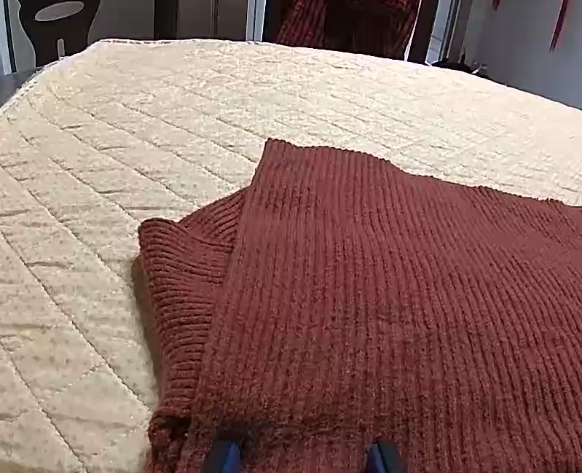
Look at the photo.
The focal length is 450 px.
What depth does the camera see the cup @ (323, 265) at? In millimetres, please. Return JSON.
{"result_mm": null}
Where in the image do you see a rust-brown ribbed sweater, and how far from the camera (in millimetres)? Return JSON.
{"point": [451, 329], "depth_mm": 144}
